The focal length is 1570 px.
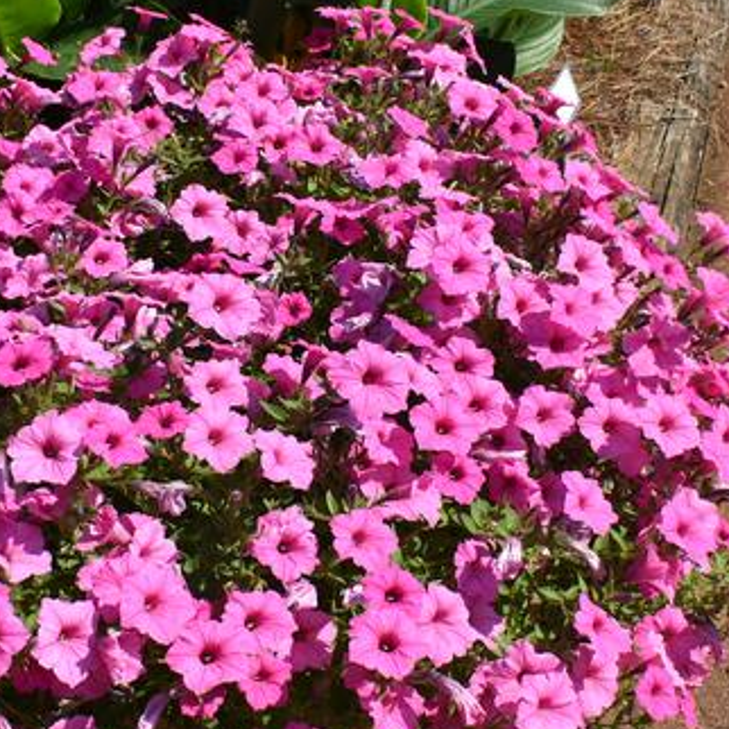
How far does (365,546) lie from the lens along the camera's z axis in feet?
6.03

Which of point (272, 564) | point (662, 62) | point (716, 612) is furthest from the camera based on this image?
point (662, 62)

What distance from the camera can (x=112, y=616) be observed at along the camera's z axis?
179cm

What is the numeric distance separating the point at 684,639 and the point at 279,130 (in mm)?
977

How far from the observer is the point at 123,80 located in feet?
8.53

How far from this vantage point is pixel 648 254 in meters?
2.43

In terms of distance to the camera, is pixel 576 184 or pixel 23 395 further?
pixel 576 184

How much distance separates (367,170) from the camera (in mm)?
2336

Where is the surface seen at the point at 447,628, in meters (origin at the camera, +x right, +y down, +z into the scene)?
(0.10, 0.31, 1.82)

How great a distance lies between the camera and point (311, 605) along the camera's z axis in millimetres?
1830

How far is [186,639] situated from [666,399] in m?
0.76

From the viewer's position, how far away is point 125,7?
3.32 meters

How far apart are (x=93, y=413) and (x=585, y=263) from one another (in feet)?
2.49

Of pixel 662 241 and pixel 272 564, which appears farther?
pixel 662 241

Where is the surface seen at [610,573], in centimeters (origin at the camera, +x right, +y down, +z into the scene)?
(33, 28, 211)

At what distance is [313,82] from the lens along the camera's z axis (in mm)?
2662

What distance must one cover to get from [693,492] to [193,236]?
768 millimetres

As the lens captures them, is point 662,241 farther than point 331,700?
Yes

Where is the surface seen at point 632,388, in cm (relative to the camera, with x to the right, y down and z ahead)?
(37, 3, 217)

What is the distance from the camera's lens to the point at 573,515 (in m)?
2.00

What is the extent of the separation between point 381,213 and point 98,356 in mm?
555

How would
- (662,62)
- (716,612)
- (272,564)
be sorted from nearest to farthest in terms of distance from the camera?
1. (272,564)
2. (716,612)
3. (662,62)

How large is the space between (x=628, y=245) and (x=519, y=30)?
1.49m
